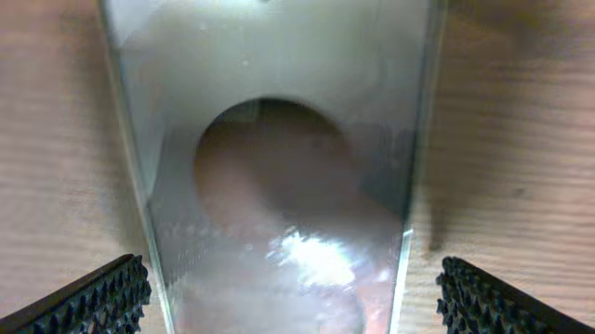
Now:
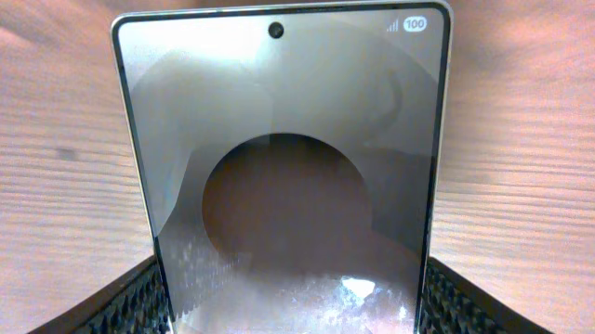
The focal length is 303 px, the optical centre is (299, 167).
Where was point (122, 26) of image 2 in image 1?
out of view
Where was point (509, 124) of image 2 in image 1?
[564, 129]
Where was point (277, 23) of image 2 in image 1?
out of view
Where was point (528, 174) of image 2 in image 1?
[576, 191]
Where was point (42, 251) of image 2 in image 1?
out of view
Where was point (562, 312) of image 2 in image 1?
out of view
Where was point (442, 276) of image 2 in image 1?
on the gripper
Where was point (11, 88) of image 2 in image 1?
out of view
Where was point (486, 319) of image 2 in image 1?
on the gripper
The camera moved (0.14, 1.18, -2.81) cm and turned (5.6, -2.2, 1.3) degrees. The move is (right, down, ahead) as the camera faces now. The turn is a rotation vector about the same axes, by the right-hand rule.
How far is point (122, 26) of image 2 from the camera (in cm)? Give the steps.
Match in image 1: out of view, so can't triangulate
Depth by eye ≈ 6.4 cm
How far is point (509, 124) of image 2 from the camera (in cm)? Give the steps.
Match in image 1: (564, 129)
Lens distortion: small
Corrected for the turn = (564, 129) rotated by (-5.6, 2.2, -1.3) degrees = (582, 152)
Shift in x = 582 − 509 = 73 px
Pixels from centre = 582 − 299 = 283 px
Depth = (focal length × move right − pixels from centre × move ahead) / shift = (303 × 0.14 − 283 × (-2.81)) / 73 = (42.42 − (-795.23)) / 73 = 837.65 / 73 = 11.5 cm
